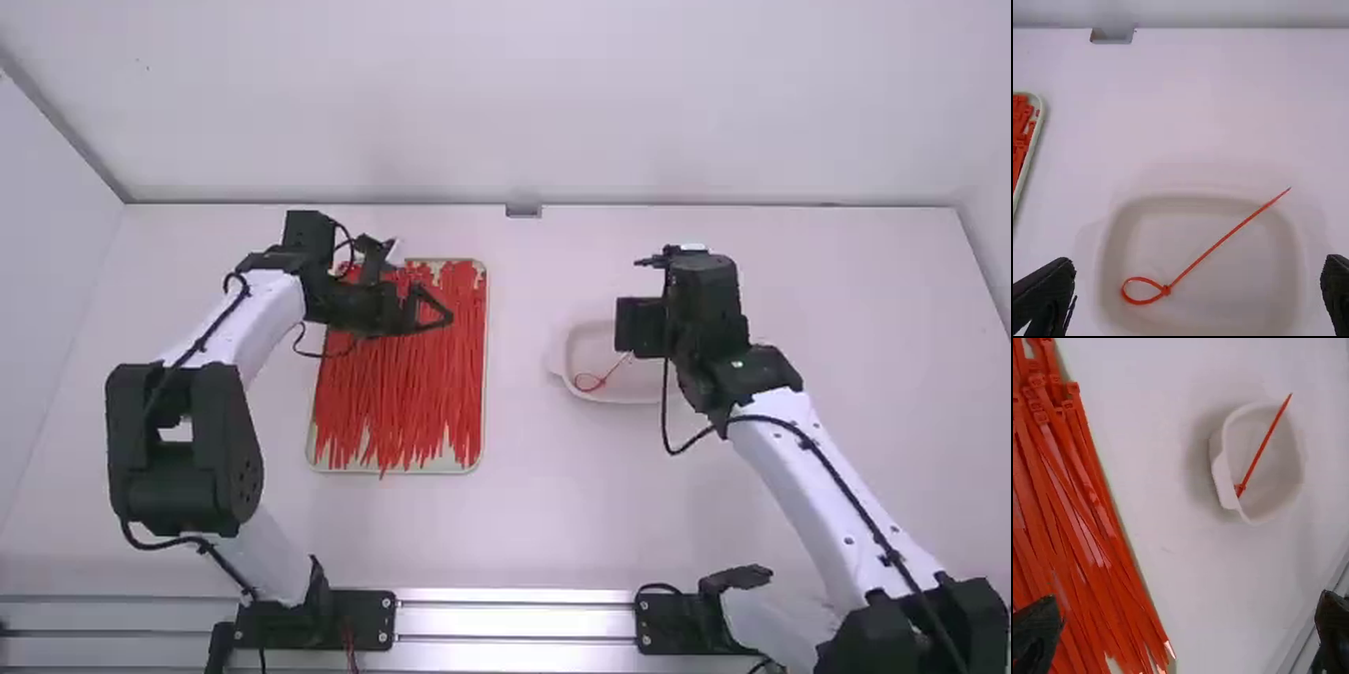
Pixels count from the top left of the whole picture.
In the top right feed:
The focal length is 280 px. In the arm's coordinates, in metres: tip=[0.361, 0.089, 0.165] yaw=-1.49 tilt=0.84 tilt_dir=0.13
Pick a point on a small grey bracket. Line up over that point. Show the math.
Small grey bracket: at (1113, 35)
Where the gripper would land: (1211, 279)
Error right in the picture ~ -0.142 m
Error up in the picture ~ 0.346 m
Picture right, in the arm's axes = (cos(yaw), sin(yaw)) = (cos(-1.49), sin(-1.49)) = (0.081, -0.997)
Picture up, in the arm's axes = (-sin(yaw), cos(yaw)) = (0.997, 0.081)
Move = error right * picture right + error up * picture up = -0.142 * (0.081, -0.997) + 0.346 * (0.997, 0.081) = (0.333, 0.170) m
Goal = tip + move = (0.361, 0.089) + (0.333, 0.170) = (0.694, 0.259) m
Length of the move = sqrt(0.333**2 + 0.170**2) = 0.374 m
Lined up already (within 0.02 m)? 0.374 >= 0.02, so no
